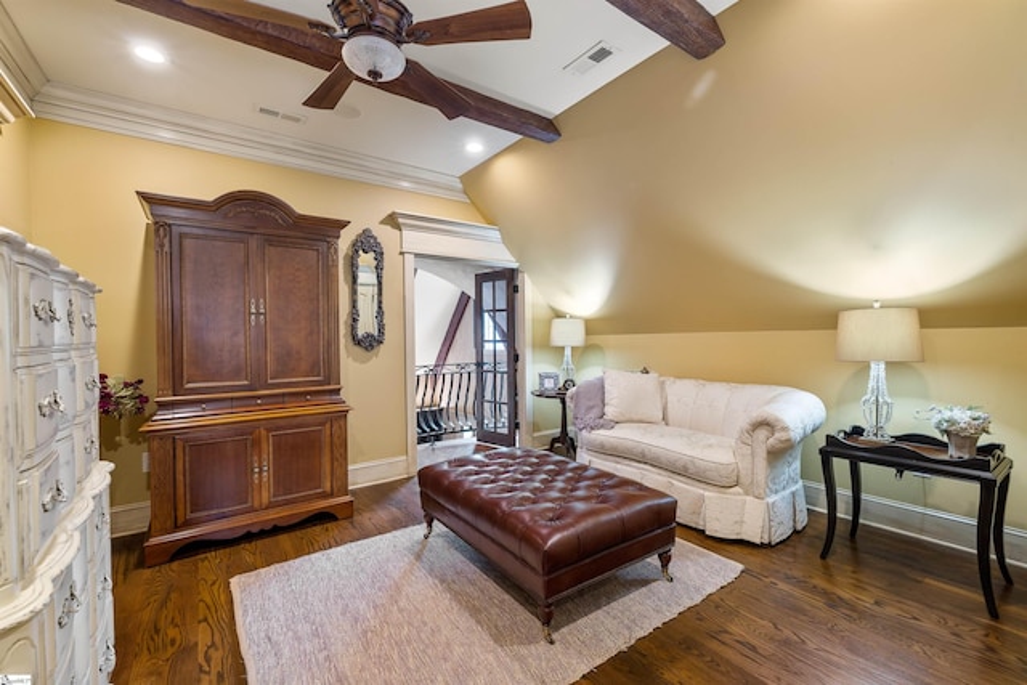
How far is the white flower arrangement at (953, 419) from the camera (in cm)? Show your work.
Opposite edges: (924, 418), (991, 422)
Real size ~ 33.4 cm
Apparent size = sqrt((991 - 924)**2 + (422 - 418)**2) = 67 px
Focal length ~ 440 px
Depth = focal length * real size / apparent size = 440 * 33.4 / 67 = 219.3 cm
